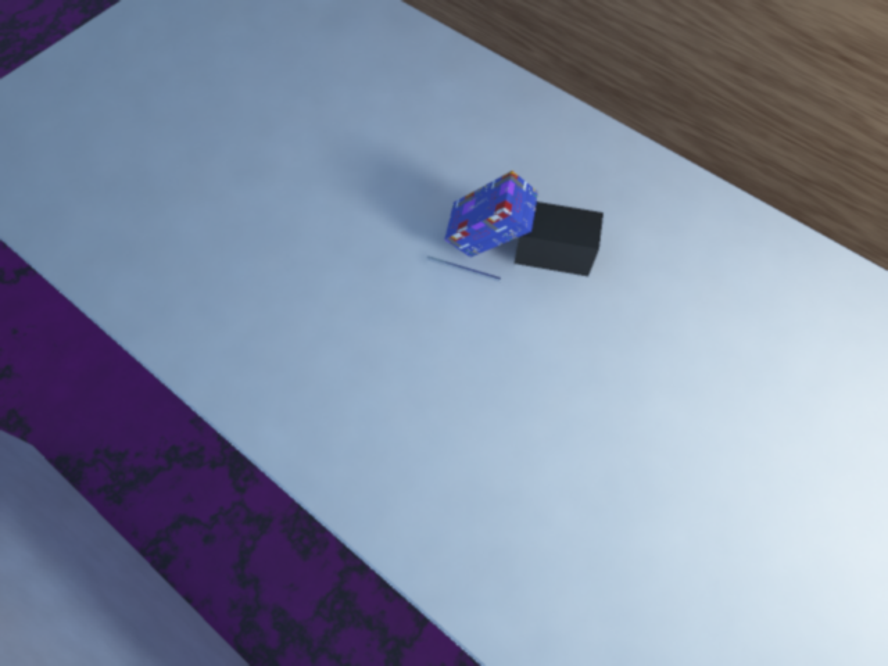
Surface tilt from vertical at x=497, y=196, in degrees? ~41°
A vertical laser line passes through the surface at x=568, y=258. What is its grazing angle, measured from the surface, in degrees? ~0°
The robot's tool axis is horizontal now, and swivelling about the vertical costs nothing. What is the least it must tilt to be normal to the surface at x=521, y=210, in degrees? ~49°
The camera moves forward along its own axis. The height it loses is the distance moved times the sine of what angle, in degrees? ~64°
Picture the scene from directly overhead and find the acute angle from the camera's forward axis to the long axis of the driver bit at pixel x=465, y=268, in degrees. ~71°
